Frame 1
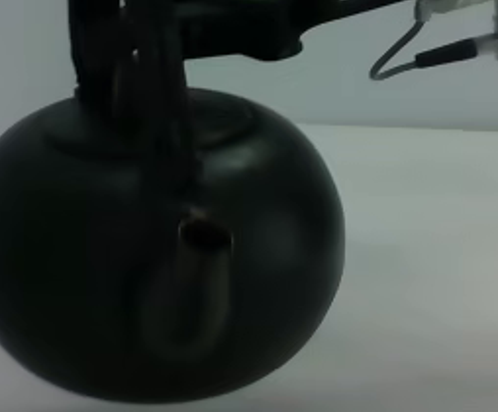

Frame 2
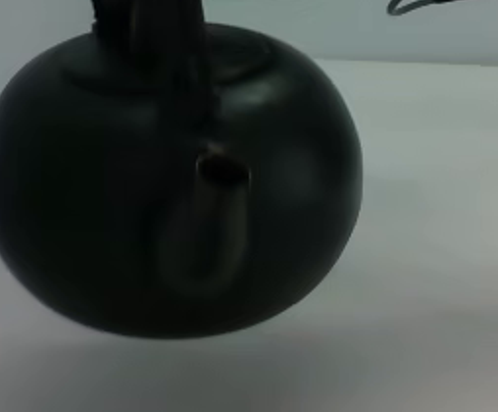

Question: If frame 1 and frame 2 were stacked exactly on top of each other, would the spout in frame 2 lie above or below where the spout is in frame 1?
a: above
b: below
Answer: a: above

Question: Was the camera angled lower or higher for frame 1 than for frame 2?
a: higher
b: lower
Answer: a: higher

